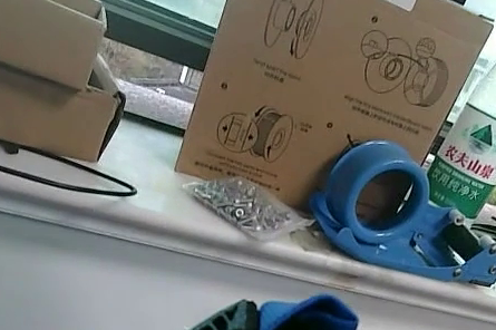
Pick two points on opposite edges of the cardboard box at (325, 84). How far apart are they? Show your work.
True size ≈ 18.2 cm
Edge pixels: (212, 49), (442, 120)
Size in the image = √((442 - 212)² + (120 - 49)²) = 241 px
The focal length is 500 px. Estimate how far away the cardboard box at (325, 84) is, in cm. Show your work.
Distance = focal length × true size / size in the image = 500 × 18.2 / 241 = 37.8 cm
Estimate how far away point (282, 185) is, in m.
0.40
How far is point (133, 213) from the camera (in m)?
0.34
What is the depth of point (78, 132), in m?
0.36
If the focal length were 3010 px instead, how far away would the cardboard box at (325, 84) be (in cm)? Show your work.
Distance = focal length × true size / size in the image = 3010 × 18.2 / 241 = 227.3 cm
